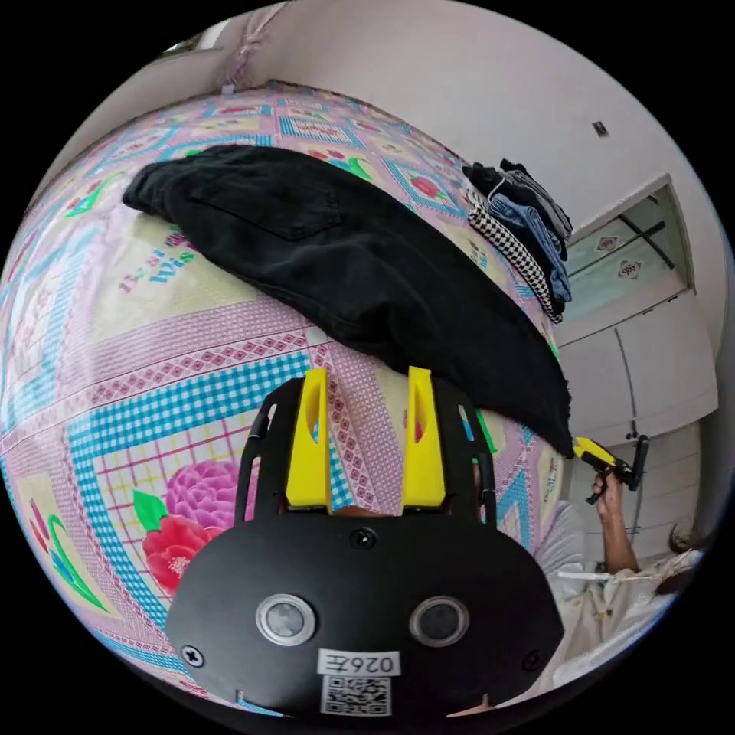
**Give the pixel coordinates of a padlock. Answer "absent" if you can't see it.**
absent

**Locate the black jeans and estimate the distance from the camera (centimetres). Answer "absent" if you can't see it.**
(345, 267), 21.0 centimetres

